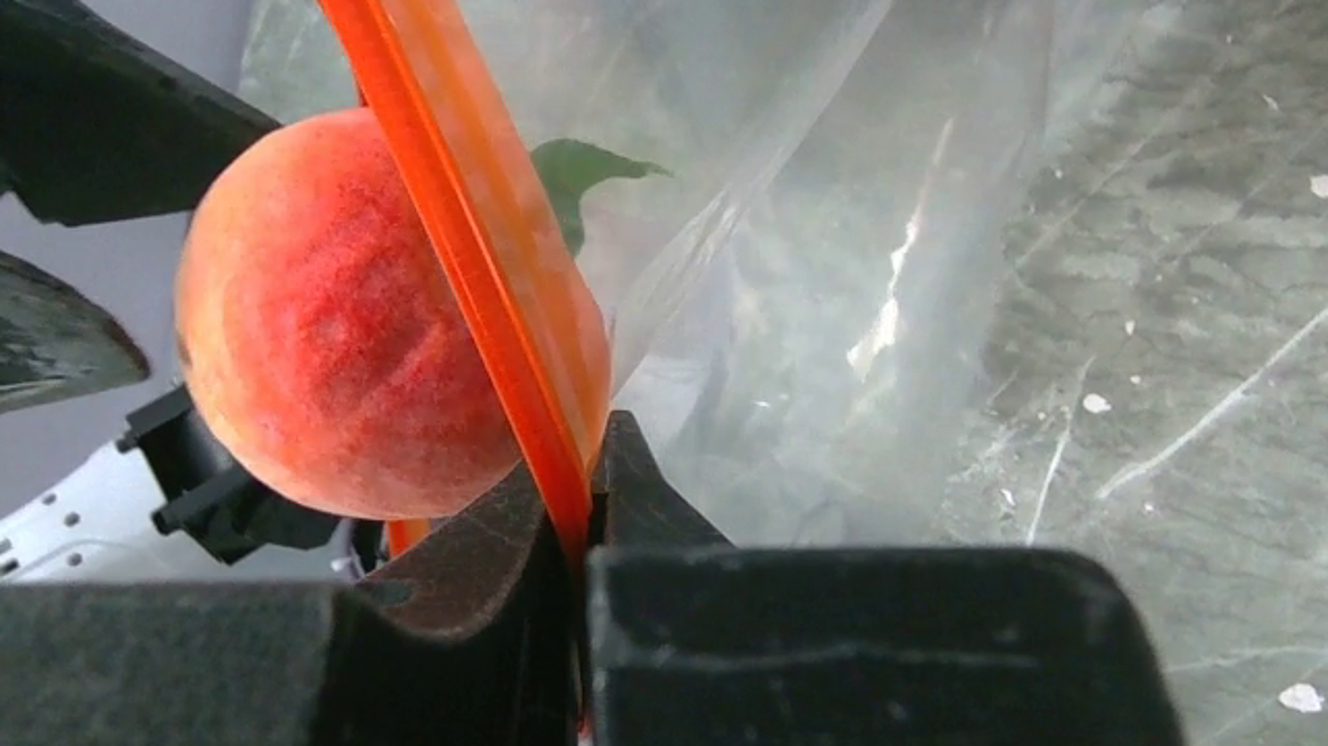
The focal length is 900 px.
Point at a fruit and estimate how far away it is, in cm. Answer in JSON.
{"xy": [330, 357], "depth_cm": 12.8}
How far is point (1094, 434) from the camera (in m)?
0.310
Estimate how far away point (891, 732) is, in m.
0.030
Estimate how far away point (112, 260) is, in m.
0.643
